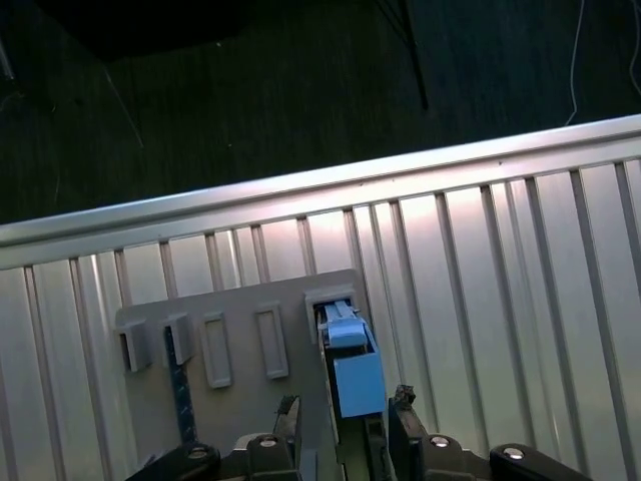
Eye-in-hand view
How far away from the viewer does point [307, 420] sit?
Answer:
0.32 metres.
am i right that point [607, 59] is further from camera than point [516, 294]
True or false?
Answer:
True.
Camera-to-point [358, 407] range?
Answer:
0.18 metres.
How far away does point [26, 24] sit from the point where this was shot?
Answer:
1.16 metres.
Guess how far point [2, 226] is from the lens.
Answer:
0.33 metres.
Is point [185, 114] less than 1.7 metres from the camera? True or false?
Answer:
True.
